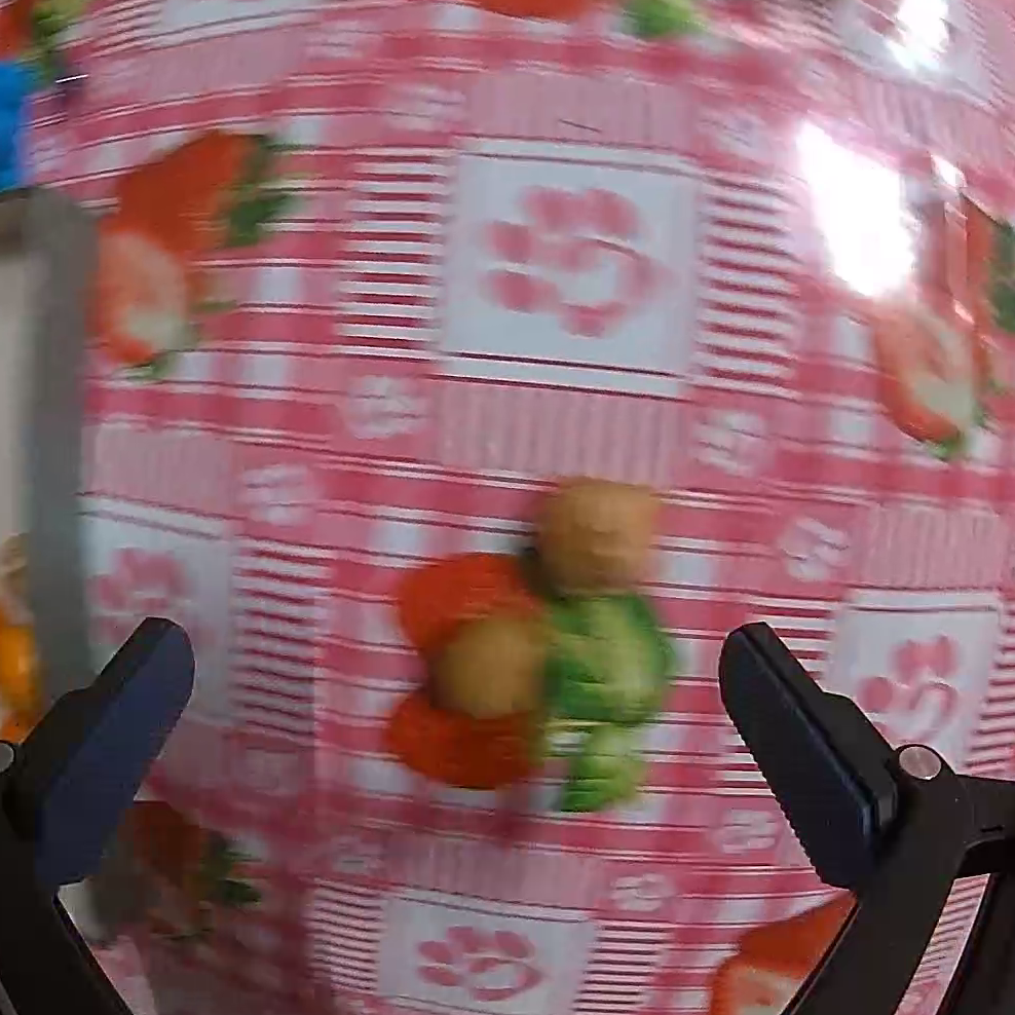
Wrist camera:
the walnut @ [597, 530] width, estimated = 2.9 centimeters
